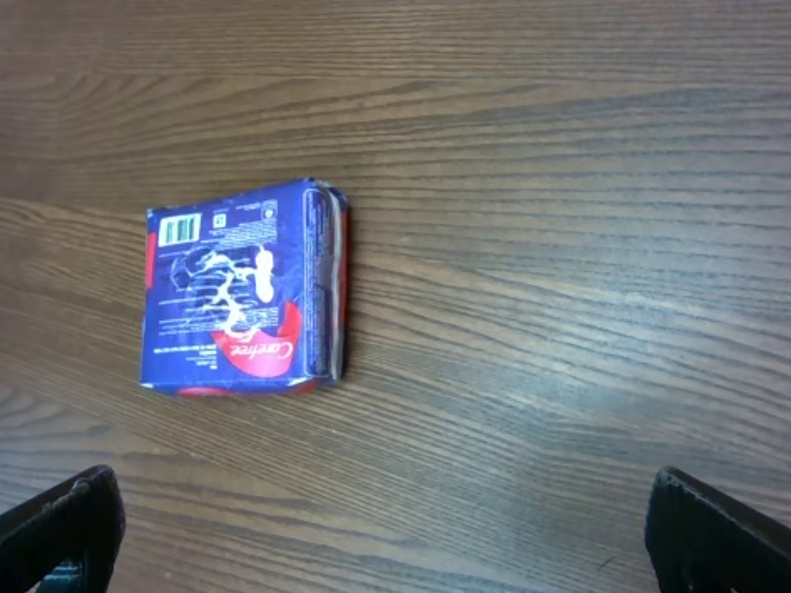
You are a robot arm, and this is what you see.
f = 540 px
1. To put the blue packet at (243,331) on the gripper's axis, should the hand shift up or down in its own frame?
down
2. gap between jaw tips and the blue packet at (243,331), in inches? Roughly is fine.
9
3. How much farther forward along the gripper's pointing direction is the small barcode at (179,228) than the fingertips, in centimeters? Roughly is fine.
26
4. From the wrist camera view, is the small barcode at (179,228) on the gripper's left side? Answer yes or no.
yes
